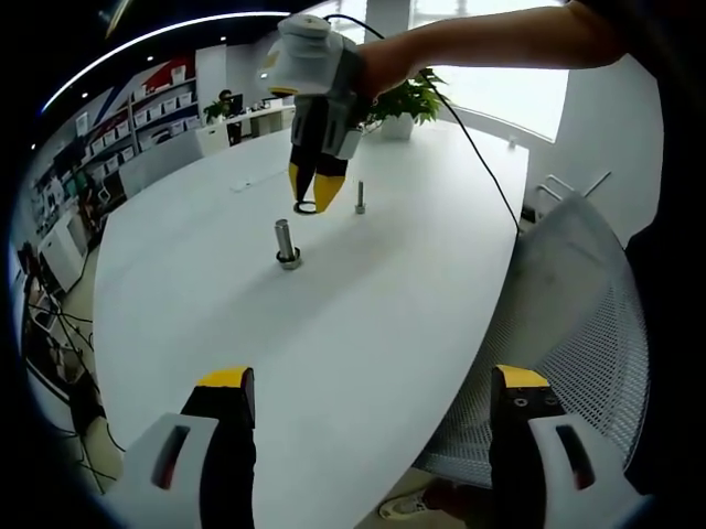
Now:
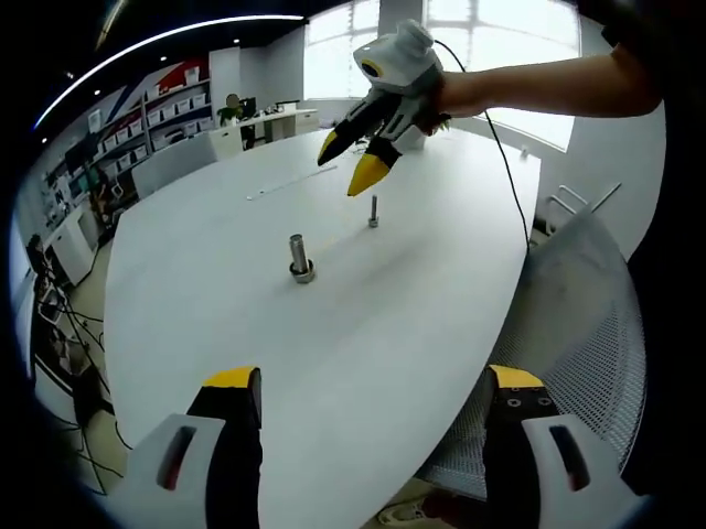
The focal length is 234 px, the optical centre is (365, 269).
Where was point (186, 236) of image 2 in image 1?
[173, 232]
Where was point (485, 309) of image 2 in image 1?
[476, 294]
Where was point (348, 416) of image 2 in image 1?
[339, 406]
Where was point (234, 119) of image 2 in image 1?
[220, 117]
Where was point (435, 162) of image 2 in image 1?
[421, 152]
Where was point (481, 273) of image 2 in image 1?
[470, 259]
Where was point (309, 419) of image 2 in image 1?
[300, 411]
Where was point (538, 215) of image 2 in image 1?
[527, 204]
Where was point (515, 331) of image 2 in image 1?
[507, 316]
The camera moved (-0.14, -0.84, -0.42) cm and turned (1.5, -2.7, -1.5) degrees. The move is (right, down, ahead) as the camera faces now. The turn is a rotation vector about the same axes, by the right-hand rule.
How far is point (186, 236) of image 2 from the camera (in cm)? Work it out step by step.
Match in image 1: (173, 232)
Lens distortion: too large to triangulate
Estimated depth ≈ 39.2 cm
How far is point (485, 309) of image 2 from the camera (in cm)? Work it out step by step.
Match in image 1: (476, 294)
Lens distortion: too large to triangulate
Estimated depth ≈ 28.2 cm
